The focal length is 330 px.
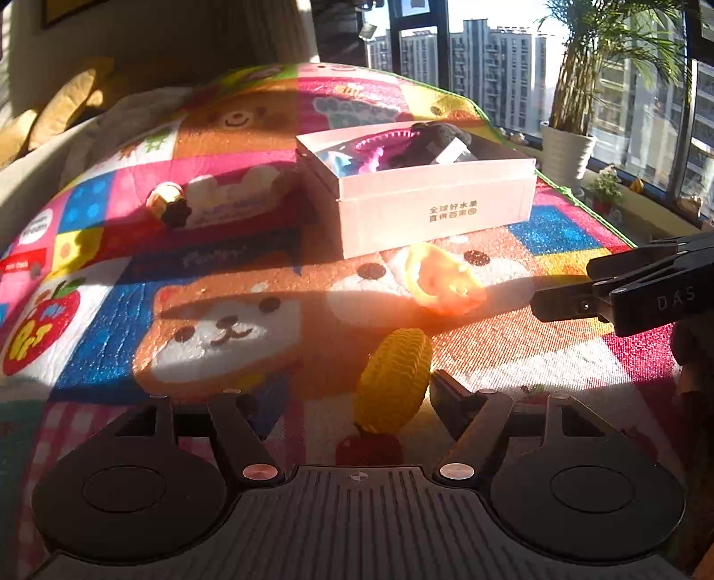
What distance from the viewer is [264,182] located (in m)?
0.41

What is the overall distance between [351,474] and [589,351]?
0.613 ft

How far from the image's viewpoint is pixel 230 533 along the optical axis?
0.04m

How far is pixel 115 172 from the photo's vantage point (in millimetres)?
384

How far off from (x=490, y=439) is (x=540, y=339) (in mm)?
144

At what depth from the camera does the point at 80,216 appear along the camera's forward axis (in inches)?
13.99

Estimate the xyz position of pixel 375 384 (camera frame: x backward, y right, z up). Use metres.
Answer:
(-0.127, 0.007, -0.035)

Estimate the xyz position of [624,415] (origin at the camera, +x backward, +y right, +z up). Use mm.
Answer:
(-134, 150, -68)

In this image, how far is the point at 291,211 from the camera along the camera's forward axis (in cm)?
35.4

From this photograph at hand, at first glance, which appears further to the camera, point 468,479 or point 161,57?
point 161,57

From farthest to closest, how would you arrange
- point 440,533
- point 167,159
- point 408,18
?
1. point 408,18
2. point 167,159
3. point 440,533

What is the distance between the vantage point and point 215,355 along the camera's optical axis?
19.5cm

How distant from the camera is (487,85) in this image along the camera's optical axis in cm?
213.3

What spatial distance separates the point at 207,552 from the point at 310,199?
35.1 cm

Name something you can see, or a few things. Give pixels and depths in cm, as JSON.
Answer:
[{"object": "tipped cup", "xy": [440, 279], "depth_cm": 20.3}, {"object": "play mat", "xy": [112, 321], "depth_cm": 22.2}, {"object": "cardboard box", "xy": [429, 210], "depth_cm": 26.3}, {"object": "toy corn", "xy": [395, 375], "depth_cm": 12.6}, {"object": "small figurine", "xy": [168, 205], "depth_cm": 32.5}]

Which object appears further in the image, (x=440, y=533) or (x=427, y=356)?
(x=427, y=356)

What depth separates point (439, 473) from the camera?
0.06 m

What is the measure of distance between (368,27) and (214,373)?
1724 mm
